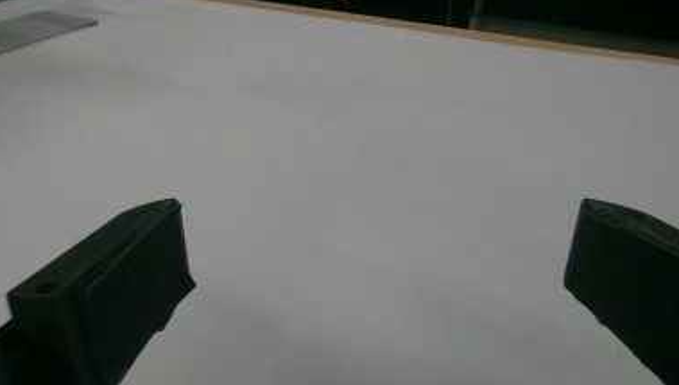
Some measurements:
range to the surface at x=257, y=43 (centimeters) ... 38.5
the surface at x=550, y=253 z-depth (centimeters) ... 17.6
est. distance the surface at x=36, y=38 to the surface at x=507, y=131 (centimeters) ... 44.6
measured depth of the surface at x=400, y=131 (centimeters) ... 25.8
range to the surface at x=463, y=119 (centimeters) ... 27.2
